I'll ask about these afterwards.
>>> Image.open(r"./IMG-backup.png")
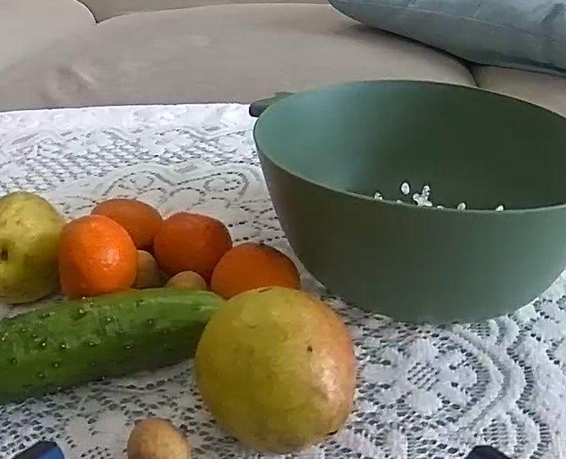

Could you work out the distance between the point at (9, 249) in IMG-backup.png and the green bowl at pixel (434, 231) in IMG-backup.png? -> 21.4 cm
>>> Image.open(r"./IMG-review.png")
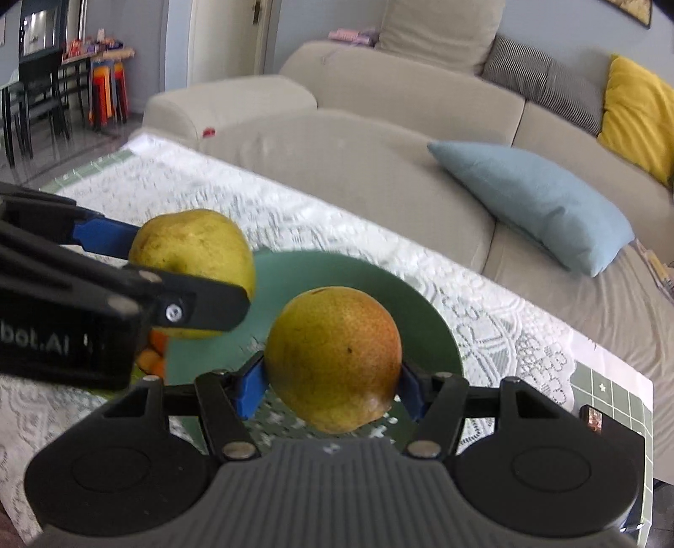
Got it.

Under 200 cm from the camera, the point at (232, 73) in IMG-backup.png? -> yes
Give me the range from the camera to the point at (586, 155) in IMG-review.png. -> 75.1 cm
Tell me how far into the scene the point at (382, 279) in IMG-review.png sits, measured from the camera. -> 26.1 cm
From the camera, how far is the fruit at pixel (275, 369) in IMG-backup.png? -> 21.7 cm
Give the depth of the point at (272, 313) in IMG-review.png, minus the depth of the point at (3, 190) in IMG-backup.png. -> -19.8 cm
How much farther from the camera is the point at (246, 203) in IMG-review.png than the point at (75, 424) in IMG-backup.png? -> 21.2 cm
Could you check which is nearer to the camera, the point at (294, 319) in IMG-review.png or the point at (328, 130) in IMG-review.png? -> the point at (294, 319) in IMG-review.png
